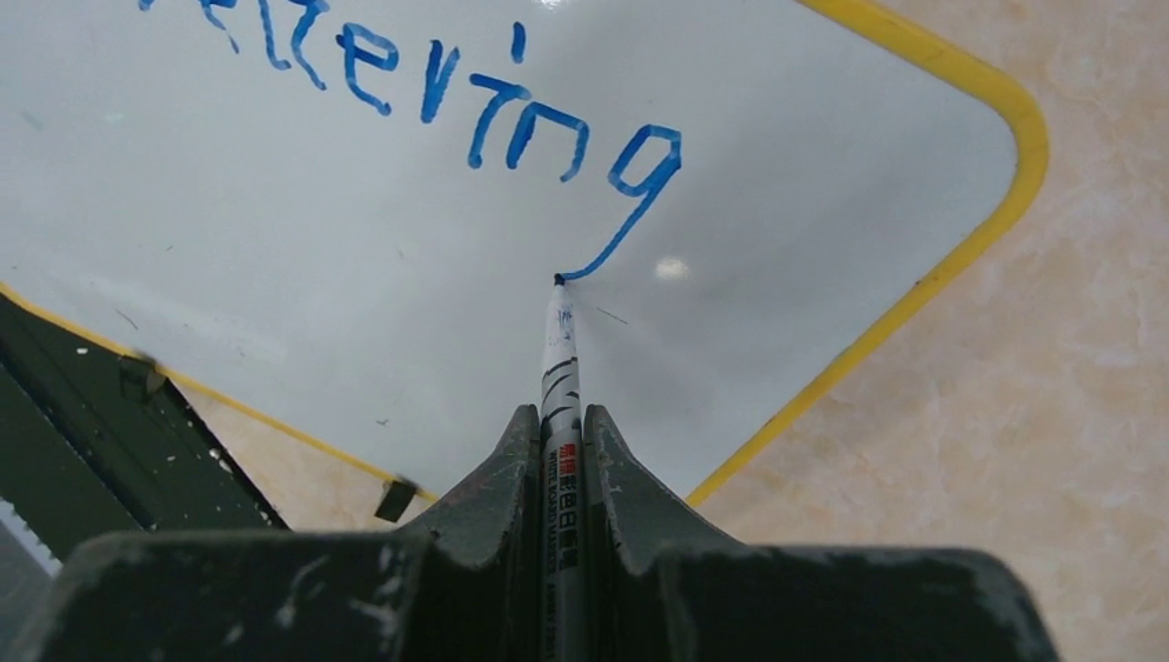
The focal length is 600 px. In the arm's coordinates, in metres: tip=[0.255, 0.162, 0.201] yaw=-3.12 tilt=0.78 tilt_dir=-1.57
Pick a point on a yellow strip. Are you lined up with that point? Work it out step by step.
Yellow strip: at (951, 58)
Where the gripper would land if it went straight down: (569, 374)
Offset right in the image: about 0.084 m
Offset up in the image: about 0.083 m
Image right, in the arm's axes = (cos(yaw), sin(yaw)) = (cos(-3.12), sin(-3.12)) = (-1.000, -0.022)
Image up, in the arm's axes = (-sin(yaw), cos(yaw)) = (0.022, -1.000)
Move = offset right * image right + offset up * image up = 0.084 * (-1.000, -0.022) + 0.083 * (0.022, -1.000) = (-0.082, -0.085) m
Target = tip + move = (0.255, 0.162) + (-0.082, -0.085) = (0.173, 0.077) m
Distance to move = sqrt((-0.082)^2 + (-0.085)^2) = 0.118 m
Lined up (within 0.02 m)? 0.118 >= 0.02, so no
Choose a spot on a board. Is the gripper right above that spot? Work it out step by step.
Board: at (314, 178)
Where the gripper would land if it went straight down: (569, 374)
Offset right in the image: about -0.084 m
Offset up in the image: about 0.067 m
Image right, in the arm's axes = (cos(yaw), sin(yaw)) = (cos(-3.12), sin(-3.12)) = (-1.000, -0.022)
Image up, in the arm's axes = (-sin(yaw), cos(yaw)) = (0.022, -1.000)
Move = offset right * image right + offset up * image up = -0.084 * (-1.000, -0.022) + 0.067 * (0.022, -1.000) = (0.085, -0.065) m
Target = tip + move = (0.255, 0.162) + (0.085, -0.065) = (0.340, 0.097) m
Distance to move = sqrt(0.085^2 + (-0.065)^2) = 0.107 m
Lined up (within 0.02 m)? 0.107 >= 0.02, so no
